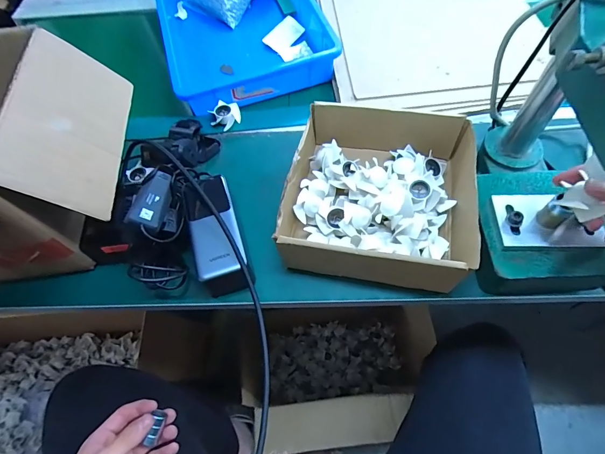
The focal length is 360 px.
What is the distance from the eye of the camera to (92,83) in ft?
1.246

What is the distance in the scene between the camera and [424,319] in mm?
937

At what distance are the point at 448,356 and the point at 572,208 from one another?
31.0 cm

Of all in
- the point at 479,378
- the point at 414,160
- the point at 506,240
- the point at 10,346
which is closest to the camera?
the point at 506,240

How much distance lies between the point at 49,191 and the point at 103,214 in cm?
4.7

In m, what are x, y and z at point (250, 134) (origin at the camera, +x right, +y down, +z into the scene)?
(-0.074, -0.132, 0.512)

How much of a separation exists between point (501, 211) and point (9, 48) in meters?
0.538

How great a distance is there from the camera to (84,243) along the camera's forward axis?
0.399 metres

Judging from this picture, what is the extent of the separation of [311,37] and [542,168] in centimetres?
40.7

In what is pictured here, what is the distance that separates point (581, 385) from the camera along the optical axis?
918 mm

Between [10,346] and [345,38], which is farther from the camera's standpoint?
[10,346]

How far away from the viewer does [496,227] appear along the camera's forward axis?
1.213 feet

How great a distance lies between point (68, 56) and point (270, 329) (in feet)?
2.796

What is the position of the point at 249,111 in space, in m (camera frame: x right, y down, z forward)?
(-0.079, -0.172, 0.533)

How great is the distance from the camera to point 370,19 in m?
0.594

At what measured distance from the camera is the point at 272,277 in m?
0.420

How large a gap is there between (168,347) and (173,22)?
680 mm

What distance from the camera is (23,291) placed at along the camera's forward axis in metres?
0.402

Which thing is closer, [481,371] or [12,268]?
[12,268]

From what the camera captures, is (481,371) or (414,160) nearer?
(414,160)

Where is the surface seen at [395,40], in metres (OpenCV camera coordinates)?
(0.146, -0.292, 0.561)

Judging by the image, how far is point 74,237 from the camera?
15.18 inches

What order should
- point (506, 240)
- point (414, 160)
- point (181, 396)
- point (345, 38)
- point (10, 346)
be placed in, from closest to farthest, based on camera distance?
point (506, 240), point (414, 160), point (345, 38), point (181, 396), point (10, 346)
